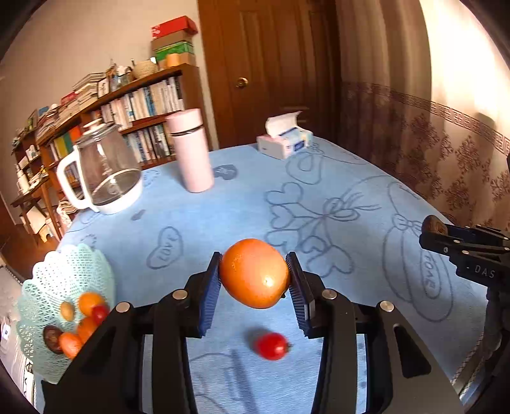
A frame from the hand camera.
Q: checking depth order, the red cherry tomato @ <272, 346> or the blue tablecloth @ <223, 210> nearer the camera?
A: red cherry tomato
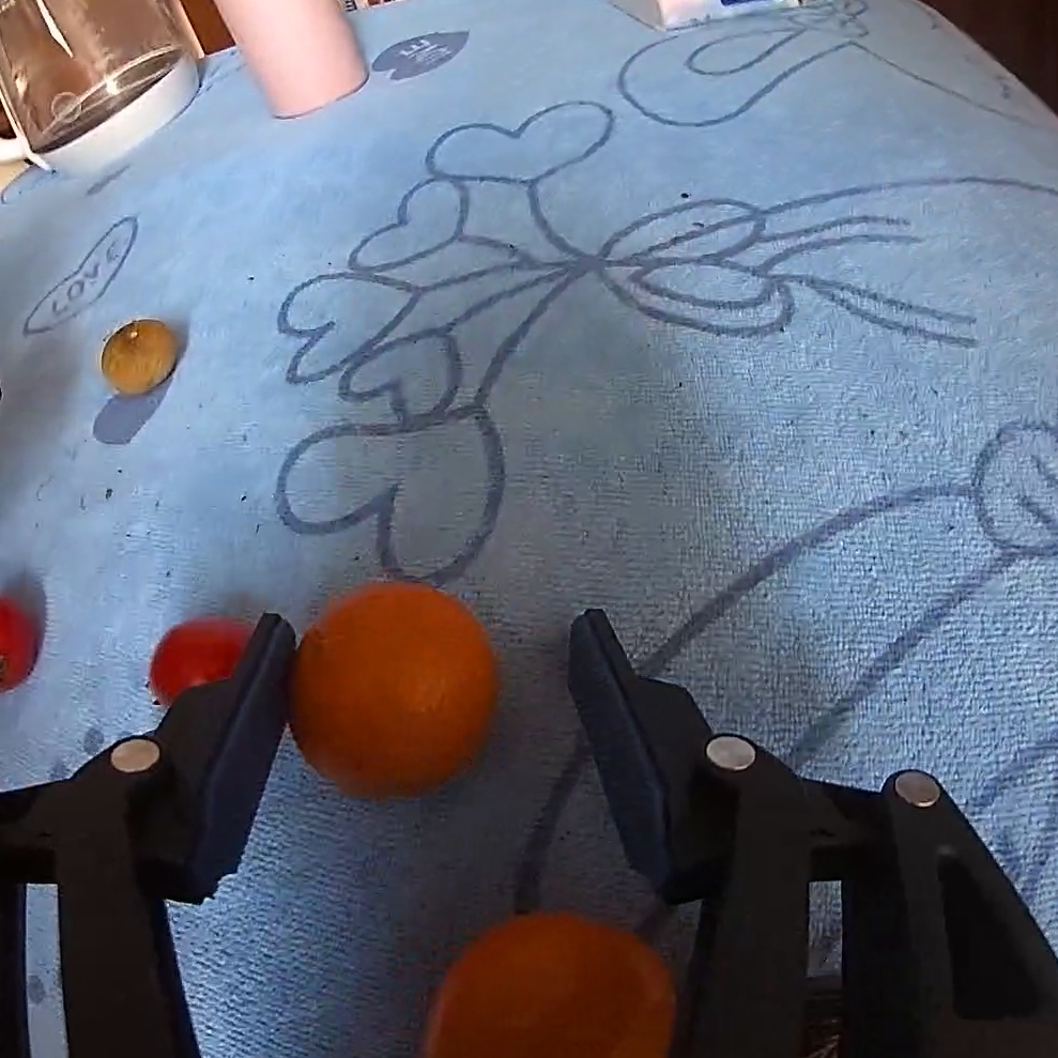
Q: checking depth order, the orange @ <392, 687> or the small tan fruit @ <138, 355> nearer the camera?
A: orange
